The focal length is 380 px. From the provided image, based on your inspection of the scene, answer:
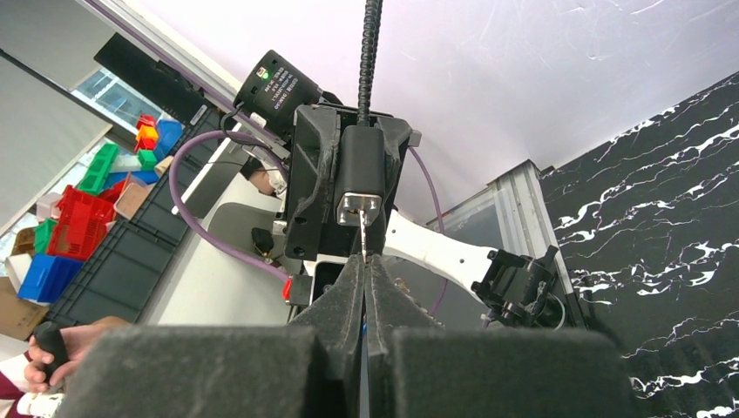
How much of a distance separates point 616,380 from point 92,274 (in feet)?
7.49

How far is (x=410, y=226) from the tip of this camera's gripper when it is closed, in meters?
0.42

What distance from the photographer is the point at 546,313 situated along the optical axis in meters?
0.48

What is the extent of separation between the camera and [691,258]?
0.45 m

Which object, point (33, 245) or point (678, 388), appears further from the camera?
point (33, 245)

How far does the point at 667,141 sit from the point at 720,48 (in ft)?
0.49

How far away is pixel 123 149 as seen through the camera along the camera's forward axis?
2.52 m

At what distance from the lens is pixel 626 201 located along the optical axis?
0.55 metres

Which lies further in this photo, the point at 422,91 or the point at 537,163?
the point at 537,163

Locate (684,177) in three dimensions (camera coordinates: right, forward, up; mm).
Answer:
(424, 503, 48)

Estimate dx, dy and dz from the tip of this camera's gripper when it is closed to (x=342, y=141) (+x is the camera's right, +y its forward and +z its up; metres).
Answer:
(-0.009, 0.009, 0.049)

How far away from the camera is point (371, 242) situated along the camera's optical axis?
9.47 inches

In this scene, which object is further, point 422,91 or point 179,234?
point 179,234

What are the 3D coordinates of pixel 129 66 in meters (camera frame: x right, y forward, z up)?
(-0.452, 0.702, 0.275)

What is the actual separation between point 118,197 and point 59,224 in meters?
0.30

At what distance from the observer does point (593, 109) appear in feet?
2.08

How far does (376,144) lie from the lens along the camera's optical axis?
154 millimetres

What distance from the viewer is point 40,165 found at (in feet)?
7.14

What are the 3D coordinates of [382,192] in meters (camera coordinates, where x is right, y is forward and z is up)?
(0.005, 0.147, 0.008)

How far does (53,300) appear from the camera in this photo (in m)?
1.66

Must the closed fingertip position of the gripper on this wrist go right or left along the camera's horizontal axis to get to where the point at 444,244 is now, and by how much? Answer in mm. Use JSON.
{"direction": "right", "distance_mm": 105}

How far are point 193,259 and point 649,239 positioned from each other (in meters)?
2.29

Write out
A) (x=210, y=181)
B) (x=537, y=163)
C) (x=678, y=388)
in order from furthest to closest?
1. (x=210, y=181)
2. (x=537, y=163)
3. (x=678, y=388)

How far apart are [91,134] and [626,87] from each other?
2.97m

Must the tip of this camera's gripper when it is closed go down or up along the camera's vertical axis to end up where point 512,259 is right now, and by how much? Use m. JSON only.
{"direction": "down", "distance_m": 0.039}

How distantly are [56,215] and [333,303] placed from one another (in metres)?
2.48

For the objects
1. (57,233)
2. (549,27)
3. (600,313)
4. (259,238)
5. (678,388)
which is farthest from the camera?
(259,238)
